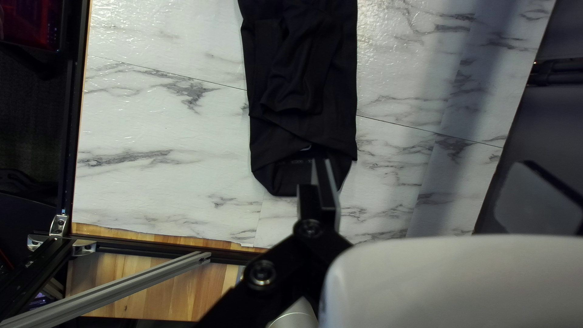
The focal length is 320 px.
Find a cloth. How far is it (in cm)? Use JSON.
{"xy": [298, 32], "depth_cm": 47.8}
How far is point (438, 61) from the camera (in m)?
0.58
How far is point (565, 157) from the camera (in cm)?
55.5
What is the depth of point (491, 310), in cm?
6.3
